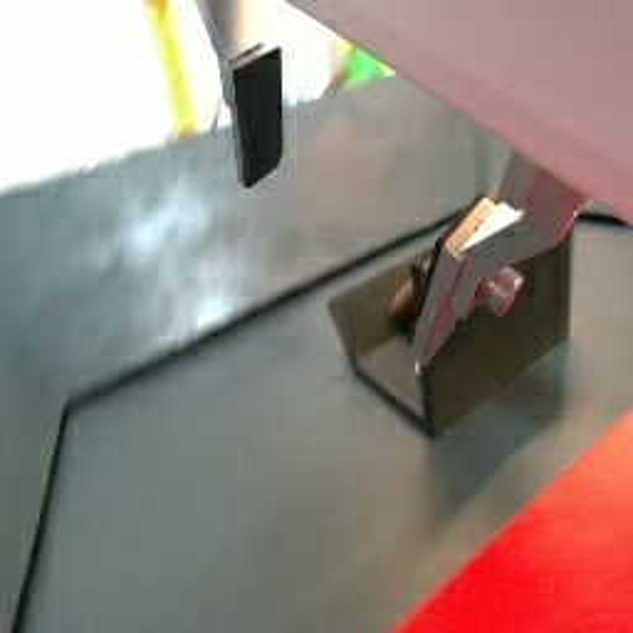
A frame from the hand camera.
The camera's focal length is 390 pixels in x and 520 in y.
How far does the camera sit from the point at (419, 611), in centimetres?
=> It's roughly 9.2 centimetres from the lens.
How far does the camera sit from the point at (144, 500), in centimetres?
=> It's roughly 22.7 centimetres from the lens.
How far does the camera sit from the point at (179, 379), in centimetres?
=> It's roughly 33.7 centimetres from the lens.
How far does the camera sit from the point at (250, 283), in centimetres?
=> It's roughly 40.0 centimetres from the lens.
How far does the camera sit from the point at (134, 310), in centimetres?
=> It's roughly 36.9 centimetres from the lens.
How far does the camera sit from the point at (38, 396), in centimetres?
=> It's roughly 31.2 centimetres from the lens.
